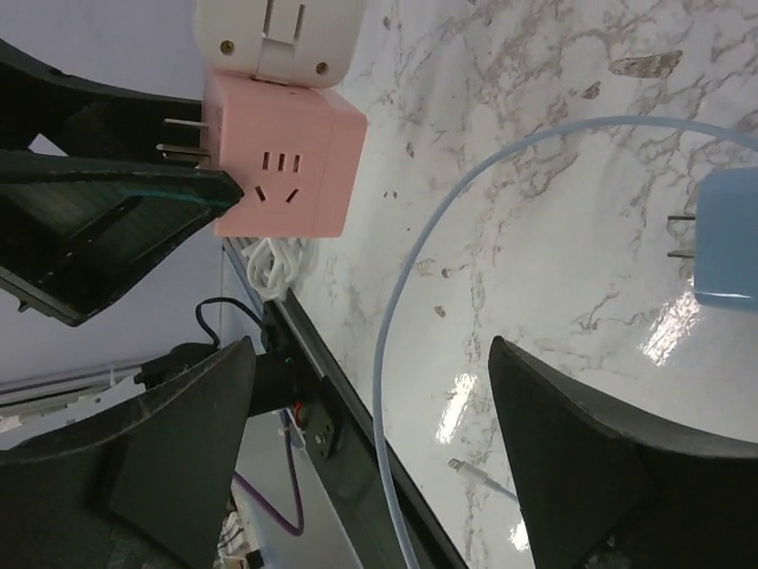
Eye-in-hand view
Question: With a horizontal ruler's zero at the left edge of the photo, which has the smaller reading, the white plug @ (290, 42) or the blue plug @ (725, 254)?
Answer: The white plug

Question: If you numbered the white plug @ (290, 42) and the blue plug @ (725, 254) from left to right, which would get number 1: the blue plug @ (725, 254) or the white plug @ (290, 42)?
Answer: The white plug

